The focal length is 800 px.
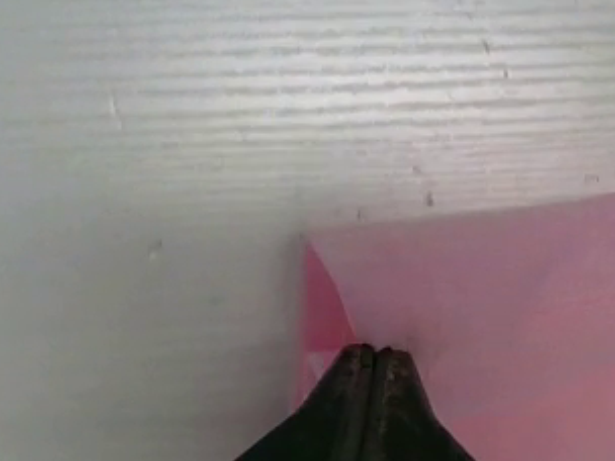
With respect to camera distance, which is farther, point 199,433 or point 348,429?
point 199,433

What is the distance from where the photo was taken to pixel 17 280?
200 millimetres

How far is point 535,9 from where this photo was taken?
0.629ft

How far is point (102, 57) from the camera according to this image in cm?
19.6

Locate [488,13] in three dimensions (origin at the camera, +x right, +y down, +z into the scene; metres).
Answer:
(0.044, -0.053, 0.192)

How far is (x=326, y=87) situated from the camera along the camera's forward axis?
0.639 ft

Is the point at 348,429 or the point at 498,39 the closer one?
the point at 348,429

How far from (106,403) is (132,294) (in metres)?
0.028

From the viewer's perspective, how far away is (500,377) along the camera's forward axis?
19.8 centimetres

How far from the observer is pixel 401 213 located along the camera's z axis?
0.643 feet

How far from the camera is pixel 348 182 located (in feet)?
0.643

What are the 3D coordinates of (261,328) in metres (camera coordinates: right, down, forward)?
(-0.011, 0.025, 0.199)

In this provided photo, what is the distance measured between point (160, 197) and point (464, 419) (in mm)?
94

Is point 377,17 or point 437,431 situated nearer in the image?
point 437,431

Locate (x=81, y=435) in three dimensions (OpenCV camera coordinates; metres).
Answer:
(-0.056, 0.051, 0.203)

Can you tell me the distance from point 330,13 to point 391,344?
0.082 meters

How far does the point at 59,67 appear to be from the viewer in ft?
0.646

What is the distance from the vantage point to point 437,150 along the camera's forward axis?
19.5 centimetres

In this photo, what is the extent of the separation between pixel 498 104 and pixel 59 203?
10.9 cm

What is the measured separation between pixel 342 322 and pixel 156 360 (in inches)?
1.85

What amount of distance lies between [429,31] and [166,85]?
0.064 meters
